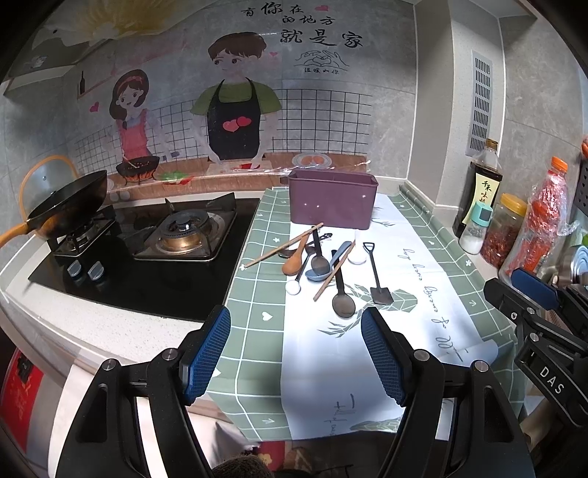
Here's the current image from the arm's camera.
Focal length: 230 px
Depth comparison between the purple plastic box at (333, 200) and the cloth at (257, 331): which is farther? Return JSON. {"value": "purple plastic box"}
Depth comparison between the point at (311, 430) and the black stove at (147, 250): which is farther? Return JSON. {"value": "black stove at (147, 250)"}
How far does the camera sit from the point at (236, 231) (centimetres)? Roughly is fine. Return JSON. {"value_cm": 48}
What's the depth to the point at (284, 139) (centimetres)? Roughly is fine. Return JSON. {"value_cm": 60}
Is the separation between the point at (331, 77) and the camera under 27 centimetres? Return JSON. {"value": false}
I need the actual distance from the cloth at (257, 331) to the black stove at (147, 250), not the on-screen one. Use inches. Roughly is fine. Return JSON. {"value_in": 12}
